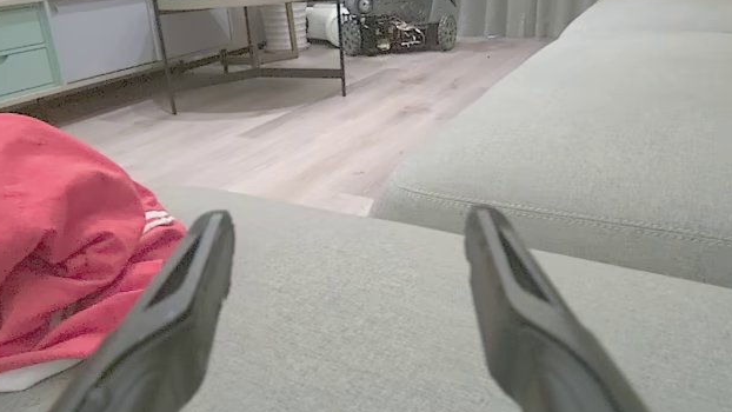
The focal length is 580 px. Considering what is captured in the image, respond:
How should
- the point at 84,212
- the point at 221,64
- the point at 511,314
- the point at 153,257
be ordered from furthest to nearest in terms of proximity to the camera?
the point at 221,64
the point at 153,257
the point at 84,212
the point at 511,314

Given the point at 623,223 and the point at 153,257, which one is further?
the point at 623,223

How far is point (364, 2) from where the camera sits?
3316 mm

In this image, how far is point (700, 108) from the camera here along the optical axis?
747 millimetres

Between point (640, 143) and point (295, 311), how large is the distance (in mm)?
469

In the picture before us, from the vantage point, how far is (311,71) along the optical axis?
2507 millimetres

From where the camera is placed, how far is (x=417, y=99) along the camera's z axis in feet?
7.693

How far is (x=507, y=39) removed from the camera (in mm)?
3575

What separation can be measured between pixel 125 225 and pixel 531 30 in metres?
3.612

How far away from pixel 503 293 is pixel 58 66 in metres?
2.465

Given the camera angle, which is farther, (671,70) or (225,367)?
(671,70)

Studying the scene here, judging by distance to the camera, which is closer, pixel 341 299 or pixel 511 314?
pixel 511 314

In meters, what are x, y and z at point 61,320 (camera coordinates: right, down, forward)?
(-0.177, 0.067, 0.333)

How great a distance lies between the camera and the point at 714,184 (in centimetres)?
56.3

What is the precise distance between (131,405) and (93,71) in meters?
2.546

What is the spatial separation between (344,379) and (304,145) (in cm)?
160.1

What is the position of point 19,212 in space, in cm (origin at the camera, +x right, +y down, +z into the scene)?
(-19.3, 0.4, 31.5)

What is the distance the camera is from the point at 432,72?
2.816 meters

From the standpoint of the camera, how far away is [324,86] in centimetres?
263.7

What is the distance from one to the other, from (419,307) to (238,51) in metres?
3.104

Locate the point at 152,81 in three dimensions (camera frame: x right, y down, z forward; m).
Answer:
(-1.110, -0.645, 2.946)

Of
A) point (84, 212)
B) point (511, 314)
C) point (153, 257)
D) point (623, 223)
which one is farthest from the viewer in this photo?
point (623, 223)

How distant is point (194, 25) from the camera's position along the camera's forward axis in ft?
9.030
